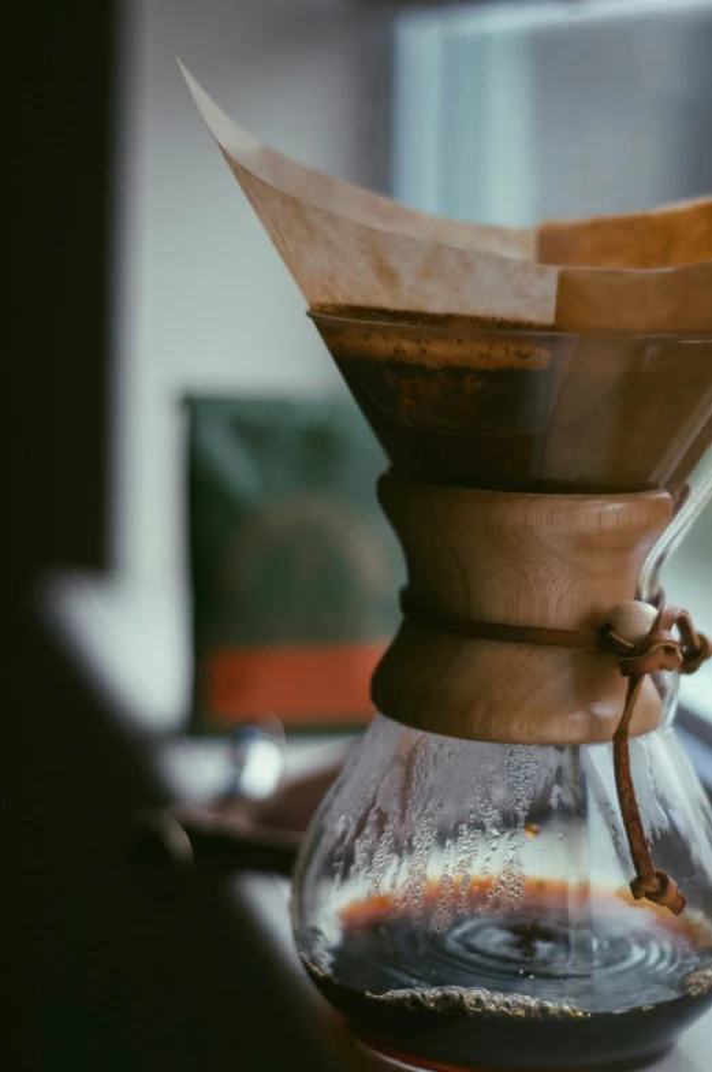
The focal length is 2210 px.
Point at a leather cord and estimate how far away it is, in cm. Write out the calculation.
Location: (636, 673)
Endpoints: (406, 588), (685, 903)
Size in pixels = √((685 − 406)² + (903 − 588)²) = 421 px
Real size ≈ 12.0 cm
Depth = focal length × real size / size in pixels = 2210 × 12.0 / 421 = 63.0 cm
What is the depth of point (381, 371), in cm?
64.2
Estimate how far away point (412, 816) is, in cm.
66.0
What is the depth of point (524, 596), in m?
0.640
